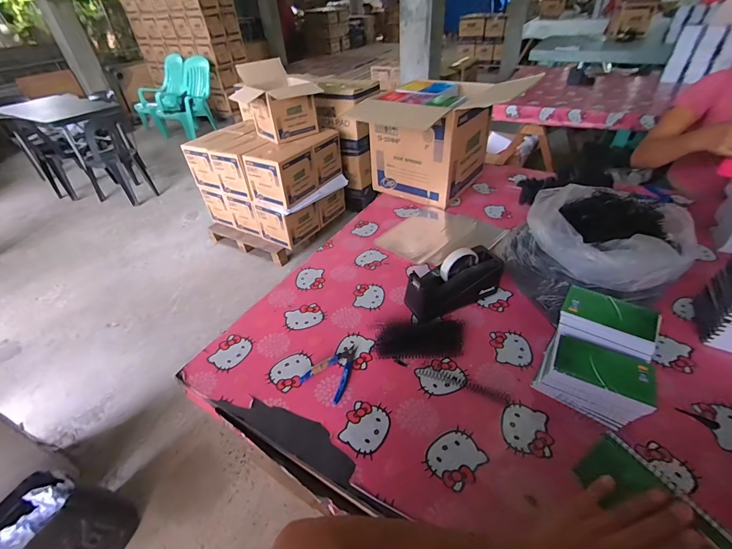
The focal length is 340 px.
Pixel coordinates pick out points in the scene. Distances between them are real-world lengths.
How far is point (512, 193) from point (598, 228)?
0.528 metres

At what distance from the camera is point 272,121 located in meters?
2.118

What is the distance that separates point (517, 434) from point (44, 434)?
79.87 inches

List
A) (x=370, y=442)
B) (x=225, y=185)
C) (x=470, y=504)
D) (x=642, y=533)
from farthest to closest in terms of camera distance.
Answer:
(x=225, y=185) > (x=370, y=442) > (x=470, y=504) > (x=642, y=533)

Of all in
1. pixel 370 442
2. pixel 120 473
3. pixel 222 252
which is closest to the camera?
pixel 370 442

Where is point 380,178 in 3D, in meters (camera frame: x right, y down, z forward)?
(0.050, -0.330, 1.175)

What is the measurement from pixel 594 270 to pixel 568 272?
0.163ft

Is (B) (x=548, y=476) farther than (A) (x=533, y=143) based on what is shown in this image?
No

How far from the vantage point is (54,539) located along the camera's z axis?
3.163ft

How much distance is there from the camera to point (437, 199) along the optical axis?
1.082m

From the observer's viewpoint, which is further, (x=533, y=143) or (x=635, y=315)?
(x=533, y=143)

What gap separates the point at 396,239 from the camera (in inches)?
48.07

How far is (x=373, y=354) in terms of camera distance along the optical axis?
66.9 centimetres

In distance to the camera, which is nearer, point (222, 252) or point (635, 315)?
point (635, 315)

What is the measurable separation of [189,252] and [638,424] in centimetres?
275.2

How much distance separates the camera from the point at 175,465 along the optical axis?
138.2cm

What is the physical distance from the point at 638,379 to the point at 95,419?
2.058 metres

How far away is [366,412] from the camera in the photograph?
579 millimetres

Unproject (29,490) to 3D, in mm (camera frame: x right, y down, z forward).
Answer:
(-1049, 673, 1069)

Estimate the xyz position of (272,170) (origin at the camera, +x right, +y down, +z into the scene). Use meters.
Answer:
(-0.544, -0.609, 2.006)

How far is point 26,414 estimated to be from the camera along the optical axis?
1.648m

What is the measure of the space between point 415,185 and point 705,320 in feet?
2.501

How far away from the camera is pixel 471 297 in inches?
29.43
